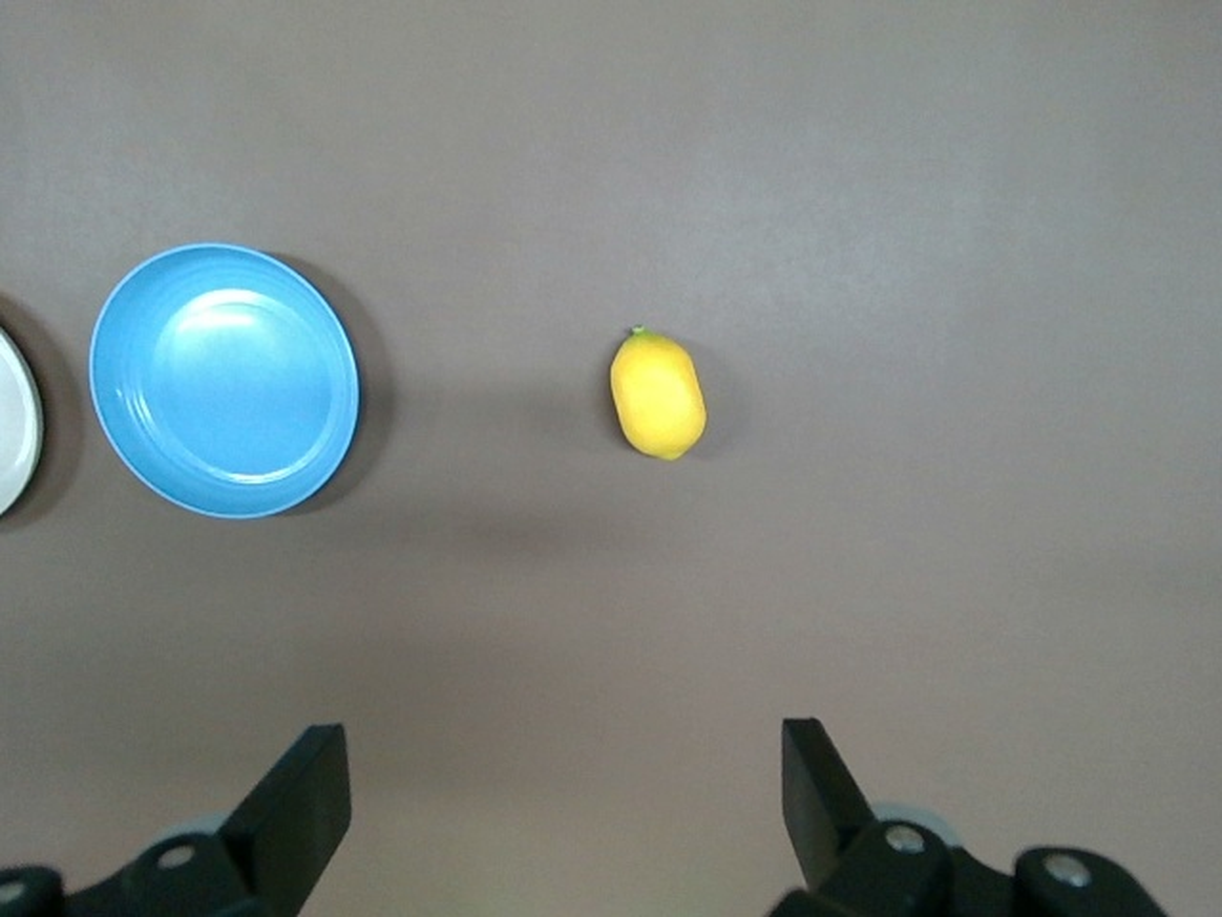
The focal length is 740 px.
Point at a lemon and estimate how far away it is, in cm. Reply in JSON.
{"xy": [655, 386], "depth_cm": 47.2}
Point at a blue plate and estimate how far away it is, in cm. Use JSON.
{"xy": [222, 363], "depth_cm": 54.0}
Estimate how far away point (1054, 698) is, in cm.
56.3
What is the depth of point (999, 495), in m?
0.536
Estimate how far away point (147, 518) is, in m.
0.574
